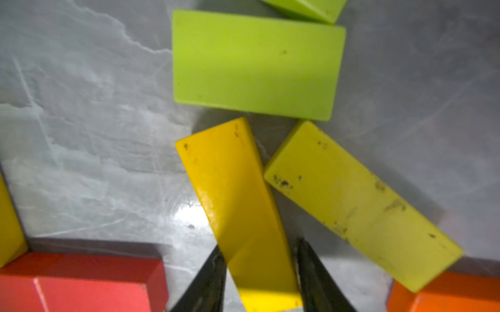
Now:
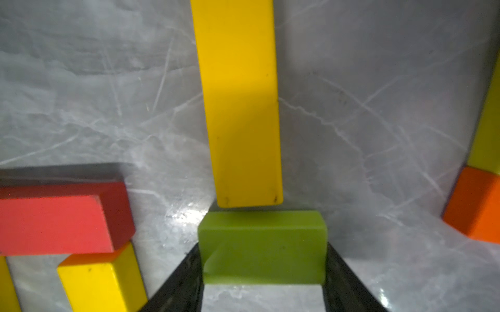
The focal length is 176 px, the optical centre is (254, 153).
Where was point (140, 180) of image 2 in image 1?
[177, 259]
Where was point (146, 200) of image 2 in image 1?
[180, 275]
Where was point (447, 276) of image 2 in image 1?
out of view
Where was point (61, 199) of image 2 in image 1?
[111, 283]
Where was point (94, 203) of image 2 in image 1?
[142, 291]
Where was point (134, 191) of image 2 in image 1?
[171, 267]
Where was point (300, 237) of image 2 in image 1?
out of view
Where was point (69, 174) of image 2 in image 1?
[113, 248]
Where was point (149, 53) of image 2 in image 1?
hidden
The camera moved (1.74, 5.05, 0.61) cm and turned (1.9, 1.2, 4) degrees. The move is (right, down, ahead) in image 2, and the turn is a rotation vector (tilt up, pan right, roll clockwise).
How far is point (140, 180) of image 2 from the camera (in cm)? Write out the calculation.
Match in image 1: (177, 259)
Lens distortion: small, but non-square pixels can throw off triangulation
Depth: about 9.2 cm
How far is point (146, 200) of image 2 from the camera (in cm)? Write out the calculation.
Match in image 1: (180, 275)
Lens distortion: small, but non-square pixels can throw off triangulation
Depth: about 9.5 cm
